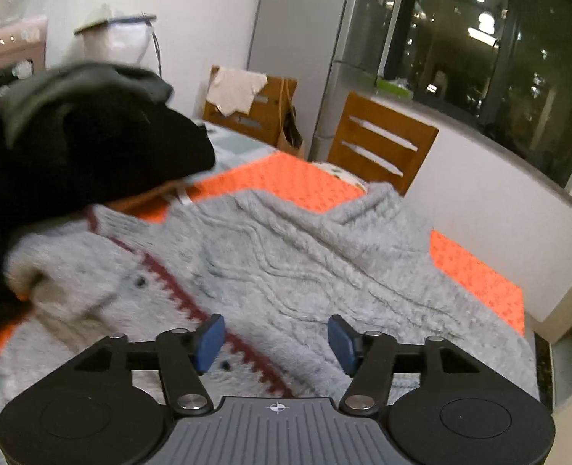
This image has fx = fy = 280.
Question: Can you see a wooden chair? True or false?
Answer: True.

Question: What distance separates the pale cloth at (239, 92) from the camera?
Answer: About 112.5 cm.

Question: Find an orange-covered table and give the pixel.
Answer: (475, 271)

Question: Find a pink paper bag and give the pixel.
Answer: I don't see a pink paper bag.

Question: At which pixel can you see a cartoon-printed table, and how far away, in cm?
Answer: I can't see the cartoon-printed table here.

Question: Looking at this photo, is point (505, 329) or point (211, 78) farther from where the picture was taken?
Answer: Point (211, 78).

